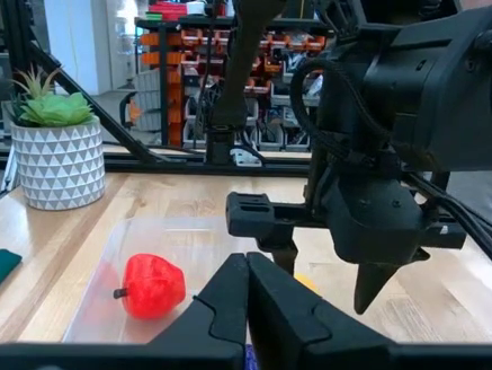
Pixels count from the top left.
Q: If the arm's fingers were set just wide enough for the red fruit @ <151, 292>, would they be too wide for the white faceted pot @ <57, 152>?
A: No.
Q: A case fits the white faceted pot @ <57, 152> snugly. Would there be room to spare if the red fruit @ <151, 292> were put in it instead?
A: Yes.
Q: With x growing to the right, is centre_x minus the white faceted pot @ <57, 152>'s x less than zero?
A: No.
